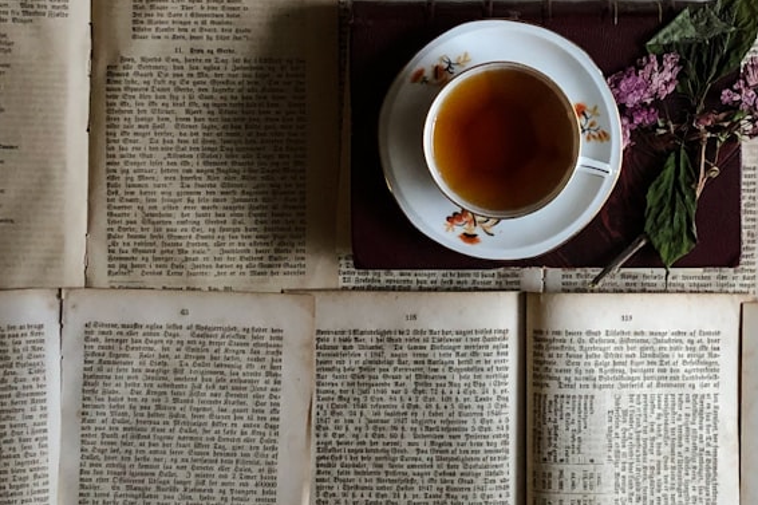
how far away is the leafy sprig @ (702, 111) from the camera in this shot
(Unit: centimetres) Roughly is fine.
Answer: 78 centimetres.
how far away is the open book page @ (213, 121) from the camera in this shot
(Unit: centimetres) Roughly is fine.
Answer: 82 centimetres.
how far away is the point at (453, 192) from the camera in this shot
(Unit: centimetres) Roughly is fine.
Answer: 74 centimetres.
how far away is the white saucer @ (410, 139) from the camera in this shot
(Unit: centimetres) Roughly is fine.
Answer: 76 centimetres.
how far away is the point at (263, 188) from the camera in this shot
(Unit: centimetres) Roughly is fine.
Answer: 82 centimetres.
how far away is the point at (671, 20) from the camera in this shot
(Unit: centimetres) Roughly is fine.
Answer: 78 centimetres.
